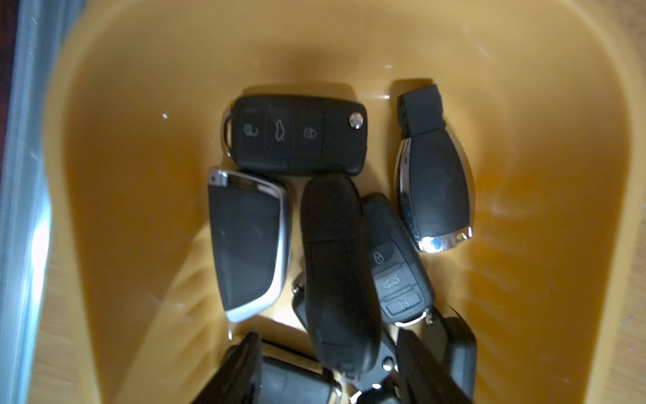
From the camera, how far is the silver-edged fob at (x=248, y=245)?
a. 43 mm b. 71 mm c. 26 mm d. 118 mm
d.
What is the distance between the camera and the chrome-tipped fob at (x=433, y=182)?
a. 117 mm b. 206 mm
a.
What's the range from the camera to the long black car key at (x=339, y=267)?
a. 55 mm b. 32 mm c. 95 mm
c.
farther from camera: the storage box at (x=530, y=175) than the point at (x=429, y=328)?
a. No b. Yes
a.
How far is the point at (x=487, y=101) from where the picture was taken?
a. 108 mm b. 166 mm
a.
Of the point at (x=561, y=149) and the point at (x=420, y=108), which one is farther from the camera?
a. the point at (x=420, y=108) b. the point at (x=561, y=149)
a.
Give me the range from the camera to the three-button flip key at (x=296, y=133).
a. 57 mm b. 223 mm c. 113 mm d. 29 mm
c.
